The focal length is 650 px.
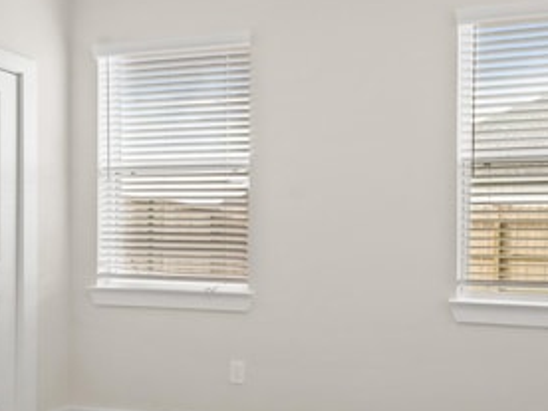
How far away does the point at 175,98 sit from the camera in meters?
3.73

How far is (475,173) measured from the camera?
10.2 ft

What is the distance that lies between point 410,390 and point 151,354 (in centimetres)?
147

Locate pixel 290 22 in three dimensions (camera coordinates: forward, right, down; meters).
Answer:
(3.45, 0.09, -0.96)

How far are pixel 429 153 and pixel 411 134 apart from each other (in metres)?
0.13

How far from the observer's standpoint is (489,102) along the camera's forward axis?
309cm

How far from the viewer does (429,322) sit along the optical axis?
3.17 meters

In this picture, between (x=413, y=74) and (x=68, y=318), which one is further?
(x=68, y=318)

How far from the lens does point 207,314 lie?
362 cm

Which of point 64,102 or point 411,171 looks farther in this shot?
point 64,102

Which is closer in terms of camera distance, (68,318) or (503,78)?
(503,78)

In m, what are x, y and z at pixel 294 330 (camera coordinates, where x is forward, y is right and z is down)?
(3.43, 0.11, 0.66)

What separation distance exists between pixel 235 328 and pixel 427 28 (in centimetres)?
185

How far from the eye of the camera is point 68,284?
154 inches

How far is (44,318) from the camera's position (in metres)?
3.73

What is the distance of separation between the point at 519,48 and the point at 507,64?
0.09m

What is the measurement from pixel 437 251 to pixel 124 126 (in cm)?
193

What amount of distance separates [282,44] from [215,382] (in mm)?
1864

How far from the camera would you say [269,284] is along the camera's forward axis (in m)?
3.48

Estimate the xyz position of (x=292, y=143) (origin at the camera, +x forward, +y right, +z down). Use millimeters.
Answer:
(3441, 104, -322)

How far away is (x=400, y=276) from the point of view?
3.22 m
